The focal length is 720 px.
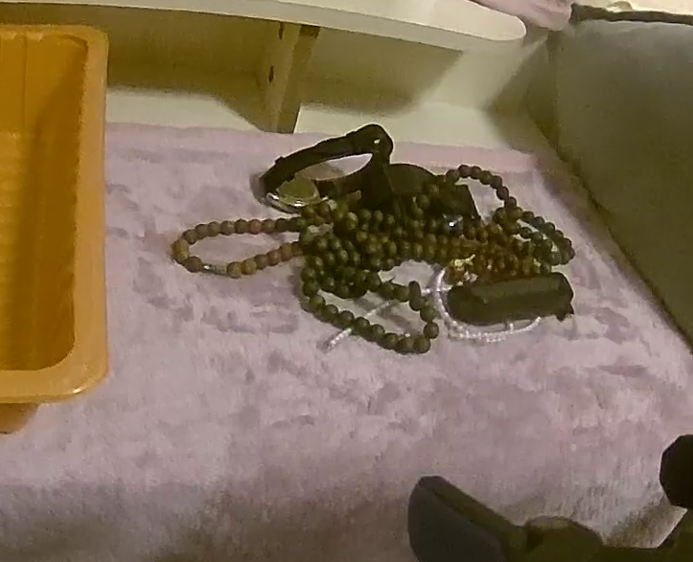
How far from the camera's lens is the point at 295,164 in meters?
0.415

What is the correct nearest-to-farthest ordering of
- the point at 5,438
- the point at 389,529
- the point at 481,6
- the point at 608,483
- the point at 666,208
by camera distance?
the point at 5,438 → the point at 389,529 → the point at 608,483 → the point at 666,208 → the point at 481,6

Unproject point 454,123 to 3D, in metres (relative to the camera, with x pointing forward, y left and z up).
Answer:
(0.573, -0.091, 0.128)

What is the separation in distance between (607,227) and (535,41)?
0.172 metres

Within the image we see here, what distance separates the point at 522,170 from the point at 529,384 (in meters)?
0.220

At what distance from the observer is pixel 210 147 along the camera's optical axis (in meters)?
0.446

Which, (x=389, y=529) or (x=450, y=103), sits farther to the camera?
(x=450, y=103)

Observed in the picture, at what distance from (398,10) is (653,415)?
0.292 meters

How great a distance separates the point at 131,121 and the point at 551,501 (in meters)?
0.347

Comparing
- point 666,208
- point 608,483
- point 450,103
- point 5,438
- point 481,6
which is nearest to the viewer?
point 5,438

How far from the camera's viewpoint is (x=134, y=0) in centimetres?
38.8

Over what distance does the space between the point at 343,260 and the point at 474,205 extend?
14.1cm

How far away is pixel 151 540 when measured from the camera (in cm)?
27.0

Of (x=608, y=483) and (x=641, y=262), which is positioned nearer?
(x=608, y=483)

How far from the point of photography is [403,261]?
413 millimetres

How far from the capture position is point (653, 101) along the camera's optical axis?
1.523 ft

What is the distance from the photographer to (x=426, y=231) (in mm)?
426

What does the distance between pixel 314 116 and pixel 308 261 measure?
0.174 metres

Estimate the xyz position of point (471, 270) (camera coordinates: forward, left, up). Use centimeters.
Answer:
(41.5, -7.3, 0.7)

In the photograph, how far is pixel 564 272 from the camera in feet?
1.488

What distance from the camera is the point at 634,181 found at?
0.480m

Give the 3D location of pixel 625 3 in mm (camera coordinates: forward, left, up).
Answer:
(579, -259, 247)

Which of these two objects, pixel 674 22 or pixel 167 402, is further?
pixel 674 22
